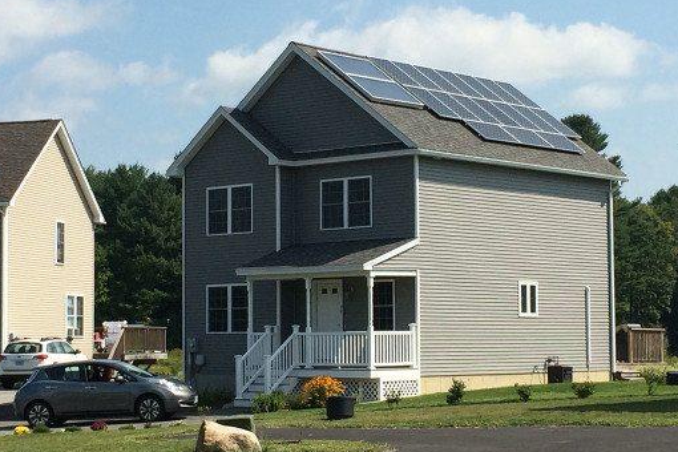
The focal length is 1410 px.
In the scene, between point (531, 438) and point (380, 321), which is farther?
point (380, 321)

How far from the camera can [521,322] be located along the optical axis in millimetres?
42399

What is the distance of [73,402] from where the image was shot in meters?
34.3

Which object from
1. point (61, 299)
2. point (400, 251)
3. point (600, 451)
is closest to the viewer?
point (600, 451)

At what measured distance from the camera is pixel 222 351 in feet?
139

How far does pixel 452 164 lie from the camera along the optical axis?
131ft

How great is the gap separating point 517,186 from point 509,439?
19.4m

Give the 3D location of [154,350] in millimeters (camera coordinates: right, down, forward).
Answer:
(-6876, 4642, 52724)

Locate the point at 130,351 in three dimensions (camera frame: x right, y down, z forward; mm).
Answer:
(-7622, 4603, 51715)

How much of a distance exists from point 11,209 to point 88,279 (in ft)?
23.3

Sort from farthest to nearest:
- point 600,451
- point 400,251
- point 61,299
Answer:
point 61,299, point 400,251, point 600,451

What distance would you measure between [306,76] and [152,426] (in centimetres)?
1361

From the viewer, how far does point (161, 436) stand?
27567 mm

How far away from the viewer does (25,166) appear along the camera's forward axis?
52775 mm

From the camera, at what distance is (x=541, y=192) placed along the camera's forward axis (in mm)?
43125

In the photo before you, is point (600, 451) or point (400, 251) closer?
point (600, 451)

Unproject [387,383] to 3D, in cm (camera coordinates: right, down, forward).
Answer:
(129, 420, 3771)

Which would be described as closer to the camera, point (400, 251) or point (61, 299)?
point (400, 251)

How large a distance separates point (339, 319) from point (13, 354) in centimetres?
1190

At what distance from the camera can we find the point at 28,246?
173 ft

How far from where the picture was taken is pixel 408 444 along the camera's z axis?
935 inches

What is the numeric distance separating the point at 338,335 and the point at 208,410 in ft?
13.2

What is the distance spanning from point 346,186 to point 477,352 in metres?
6.11
